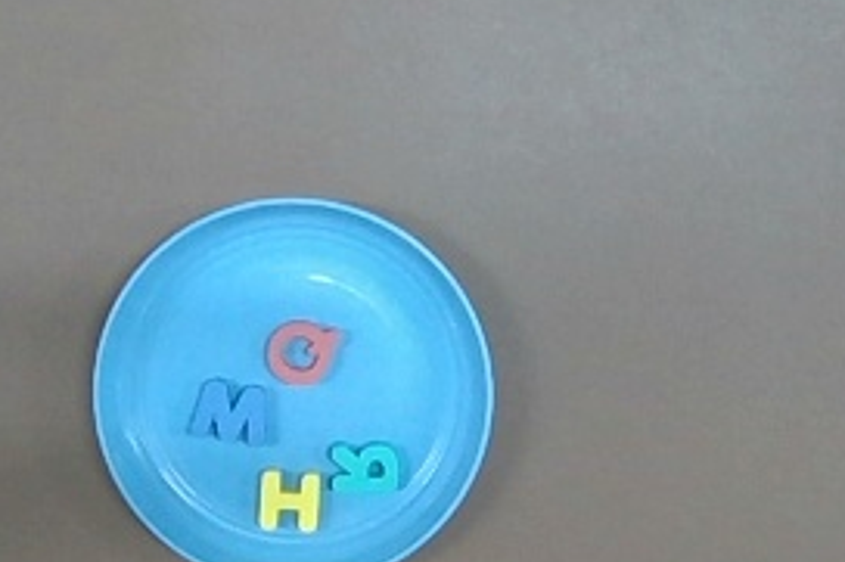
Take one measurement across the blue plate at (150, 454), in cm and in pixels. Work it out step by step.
Real span ~ 19.8 cm
Edges: (94, 395), (495, 395)
Span in the image = 495 - 94 = 401 px
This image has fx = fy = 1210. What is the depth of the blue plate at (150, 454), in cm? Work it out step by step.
Depth = focal length * real span / span in the image = 1210 * 19.8 / 401 = 59.7 cm
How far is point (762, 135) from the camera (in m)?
0.603
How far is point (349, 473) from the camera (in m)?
0.613
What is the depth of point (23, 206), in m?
0.603
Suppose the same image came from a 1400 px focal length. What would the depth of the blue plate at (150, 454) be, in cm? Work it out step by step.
Depth = focal length * real span / span in the image = 1400 * 19.8 / 401 = 69.1 cm
